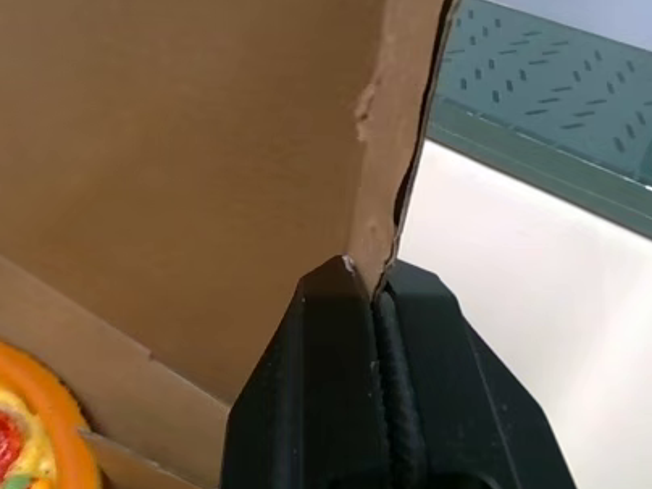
Query: I'd like the distance from the camera to pixel 496,376. Answer in inches. Round it. Don't use digits.
Result: three inches
Query: Quick one: pixel 25,294 nearer the lens than pixel 368,357?
Result: no
Query: Work out how far pixel 585,225 is from the camera's viewpoint. Answer in inches. Round it. Don't use digits.
Result: thirteen inches
Query: Tell me the distance from the camera to pixel 554,381. Answer in inches. Round it. Don't use digits.
Result: ten inches
Query: Can you estimate how far pixel 368,357 is from pixel 585,225? Answer in inches. Round it. Don't use digits.
Result: twelve inches
